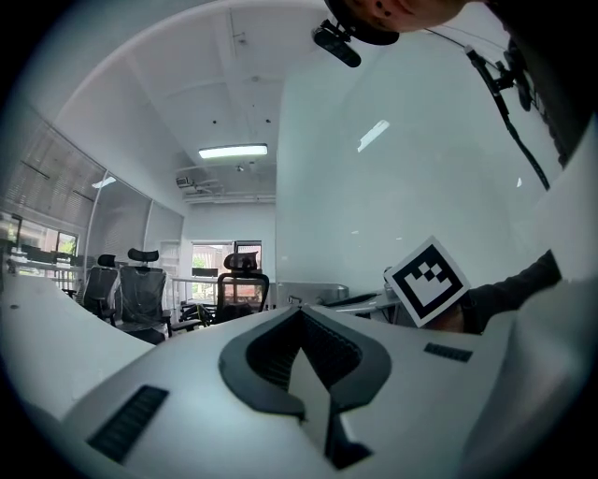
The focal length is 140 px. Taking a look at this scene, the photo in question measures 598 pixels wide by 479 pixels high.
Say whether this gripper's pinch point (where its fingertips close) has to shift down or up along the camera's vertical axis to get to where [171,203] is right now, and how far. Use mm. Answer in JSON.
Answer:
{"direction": "up", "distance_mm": 876}

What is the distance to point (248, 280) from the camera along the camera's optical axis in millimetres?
1017

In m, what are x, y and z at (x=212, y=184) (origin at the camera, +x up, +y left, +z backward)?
(1.371, 2.184, -3.111)

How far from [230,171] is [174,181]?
1.394m

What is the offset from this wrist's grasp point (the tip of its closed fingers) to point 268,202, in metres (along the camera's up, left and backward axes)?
(1.007, 0.807, -3.459)

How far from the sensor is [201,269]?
3.057m

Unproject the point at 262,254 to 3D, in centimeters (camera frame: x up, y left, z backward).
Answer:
(-38.9, 91.5, -339.5)

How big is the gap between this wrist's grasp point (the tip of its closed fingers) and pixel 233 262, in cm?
112.8

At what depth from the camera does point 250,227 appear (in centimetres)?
347.4

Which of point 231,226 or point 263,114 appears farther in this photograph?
point 231,226

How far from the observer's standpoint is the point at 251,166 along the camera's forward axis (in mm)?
3174

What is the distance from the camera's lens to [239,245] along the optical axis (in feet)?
11.357

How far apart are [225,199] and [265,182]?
1146 millimetres

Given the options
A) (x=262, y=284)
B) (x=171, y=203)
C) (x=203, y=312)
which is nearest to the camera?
(x=262, y=284)

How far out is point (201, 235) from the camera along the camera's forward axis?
326.9 centimetres

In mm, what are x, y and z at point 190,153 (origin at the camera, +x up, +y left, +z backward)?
(1981, 2533, -2504)

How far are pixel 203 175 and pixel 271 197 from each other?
2008mm

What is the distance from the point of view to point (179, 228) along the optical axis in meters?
2.892

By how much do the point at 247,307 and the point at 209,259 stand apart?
310.9cm

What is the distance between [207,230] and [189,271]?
1196mm

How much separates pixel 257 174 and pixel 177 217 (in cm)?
228.5

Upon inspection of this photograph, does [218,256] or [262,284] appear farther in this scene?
[218,256]

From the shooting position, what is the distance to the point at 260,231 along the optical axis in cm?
348.6

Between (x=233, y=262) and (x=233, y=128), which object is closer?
(x=233, y=262)

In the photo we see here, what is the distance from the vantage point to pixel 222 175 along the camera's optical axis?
3288 millimetres

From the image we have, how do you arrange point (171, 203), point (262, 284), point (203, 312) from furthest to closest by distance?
1. point (171, 203)
2. point (203, 312)
3. point (262, 284)
